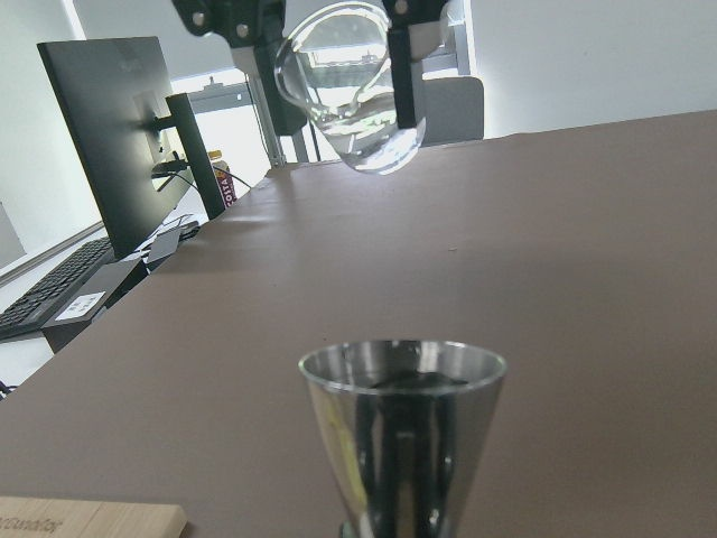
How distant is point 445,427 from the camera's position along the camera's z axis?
0.10m

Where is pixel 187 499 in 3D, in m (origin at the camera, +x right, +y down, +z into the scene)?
(-0.128, 0.169, 0.388)

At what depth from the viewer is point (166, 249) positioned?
1059 millimetres

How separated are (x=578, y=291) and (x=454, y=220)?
273mm

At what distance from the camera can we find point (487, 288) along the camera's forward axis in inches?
22.99

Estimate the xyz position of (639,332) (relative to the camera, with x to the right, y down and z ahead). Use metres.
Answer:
(0.250, 0.054, 0.464)

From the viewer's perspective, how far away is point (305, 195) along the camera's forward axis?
41.08 inches

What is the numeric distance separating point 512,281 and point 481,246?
0.11m

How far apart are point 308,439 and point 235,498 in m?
0.07

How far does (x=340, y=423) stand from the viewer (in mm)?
106

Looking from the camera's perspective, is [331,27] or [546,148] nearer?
[331,27]

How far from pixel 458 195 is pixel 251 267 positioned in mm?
364

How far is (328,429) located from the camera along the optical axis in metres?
0.11

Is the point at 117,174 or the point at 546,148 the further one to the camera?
the point at 546,148

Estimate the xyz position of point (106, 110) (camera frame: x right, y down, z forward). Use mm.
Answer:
(-395, -253, 815)

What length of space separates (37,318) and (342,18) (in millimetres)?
902

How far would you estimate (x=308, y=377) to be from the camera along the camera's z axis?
0.11 meters

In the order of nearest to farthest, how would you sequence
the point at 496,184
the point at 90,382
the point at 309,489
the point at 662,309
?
the point at 309,489 < the point at 662,309 < the point at 90,382 < the point at 496,184

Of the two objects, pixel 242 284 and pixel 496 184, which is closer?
pixel 242 284

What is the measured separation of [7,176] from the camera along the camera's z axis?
6.611 ft

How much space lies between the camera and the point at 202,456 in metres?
0.43

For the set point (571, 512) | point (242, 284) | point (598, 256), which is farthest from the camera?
point (242, 284)

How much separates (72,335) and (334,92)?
0.72 m
